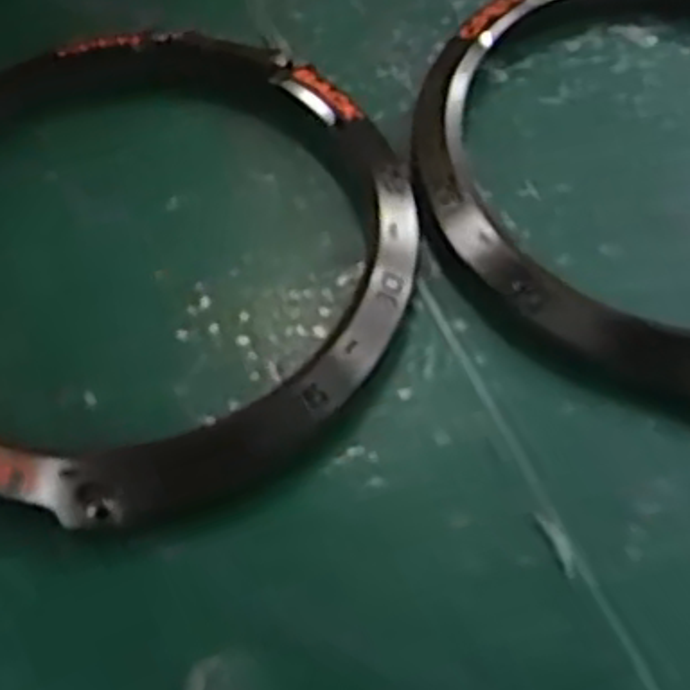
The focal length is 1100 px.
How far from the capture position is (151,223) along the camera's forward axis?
9.3 centimetres

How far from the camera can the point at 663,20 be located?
0.103m

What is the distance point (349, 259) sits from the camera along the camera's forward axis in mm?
86

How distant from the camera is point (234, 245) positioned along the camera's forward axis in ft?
0.295

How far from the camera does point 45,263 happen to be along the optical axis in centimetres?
9.2

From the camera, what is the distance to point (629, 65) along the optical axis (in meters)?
0.101

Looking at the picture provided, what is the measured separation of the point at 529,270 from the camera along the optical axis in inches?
3.38
